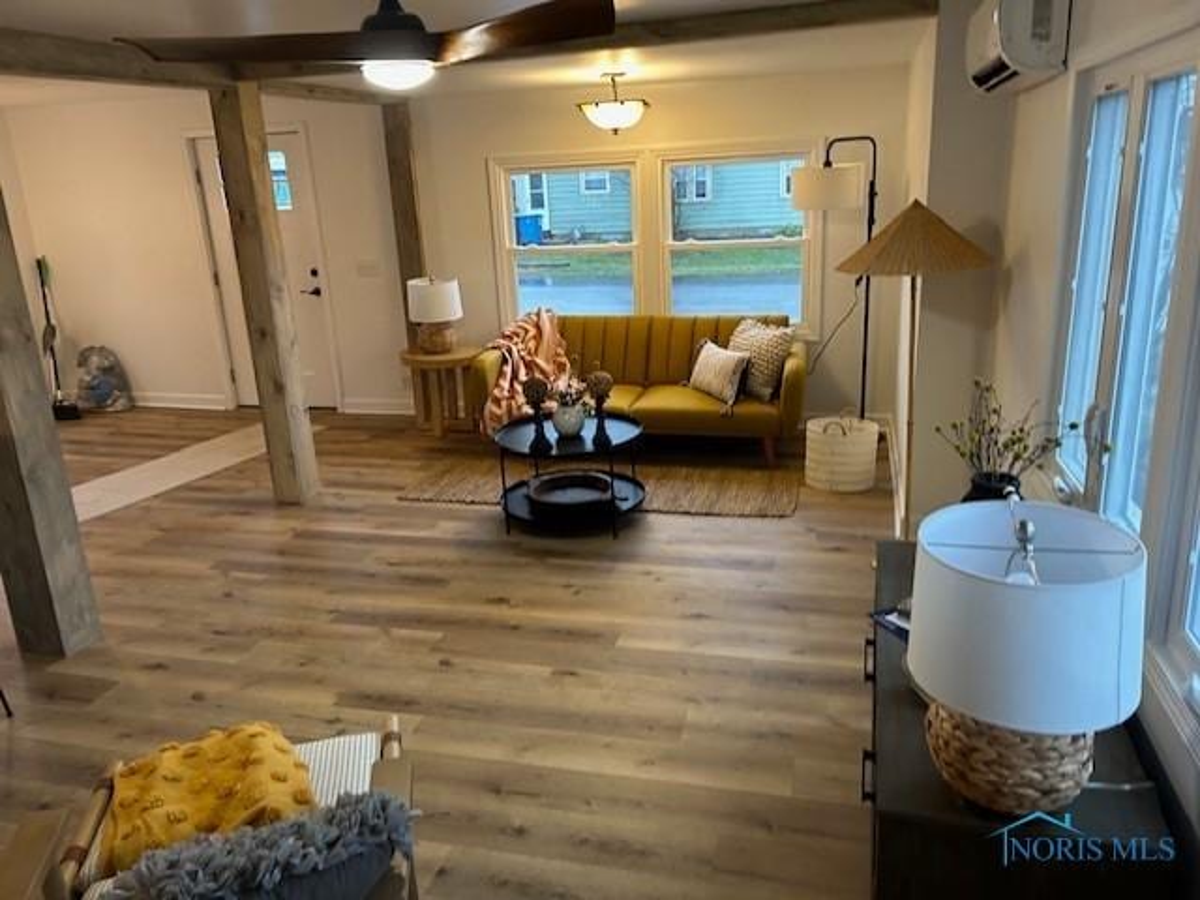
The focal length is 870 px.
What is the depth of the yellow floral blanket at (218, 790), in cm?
162.4
